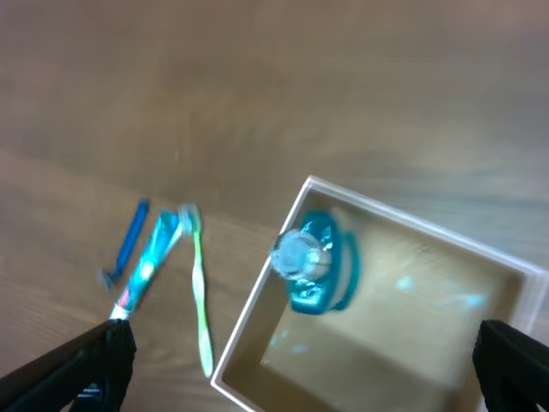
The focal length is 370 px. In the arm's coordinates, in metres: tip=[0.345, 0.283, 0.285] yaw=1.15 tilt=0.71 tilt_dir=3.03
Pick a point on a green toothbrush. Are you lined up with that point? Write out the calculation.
Green toothbrush: at (189, 210)
Going straight down, the gripper lands at: (375, 306)
Offset right in the picture ≈ -0.222 m
Offset up in the picture ≈ 0.112 m
Picture right, in the arm's axes = (cos(yaw), sin(yaw)) = (cos(1.15), sin(1.15)) = (0.408, 0.913)
Picture up, in the arm's axes = (-sin(yaw), cos(yaw)) = (-0.913, 0.408)
Move = offset right × picture right + offset up × picture up = -0.222 × (0.408, 0.913) + 0.112 × (-0.913, 0.408) = (-0.193, -0.157) m
Target = tip + move = (0.345, 0.283) + (-0.193, -0.157) = (0.152, 0.126) m
Length of the move = √((-0.193)² + (-0.157)²) = 0.249 m
Lined up (within 0.02 m)? 0.249 ≥ 0.02, so no
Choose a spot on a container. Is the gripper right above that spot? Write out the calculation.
Container: at (374, 356)
Going straight down, the gripper lands at: (375, 306)
Offset right in the picture ≈ -0.003 m
Offset up in the picture ≈ -0.048 m
Picture right, in the arm's axes = (cos(yaw), sin(yaw)) = (cos(1.15), sin(1.15)) = (0.408, 0.913)
Picture up, in the arm's axes = (-sin(yaw), cos(yaw)) = (-0.913, 0.408)
Move = offset right × picture right + offset up × picture up = -0.003 × (0.408, 0.913) + (-0.048) × (-0.913, 0.408) = (0.043, -0.022) m
Target = tip + move = (0.345, 0.283) + (0.043, -0.022) = (0.388, 0.261) m
Length of the move = √(0.043² + (-0.022)²) = 0.048 m
Lined up (within 0.02 m)? 0.048 ≥ 0.02, so no
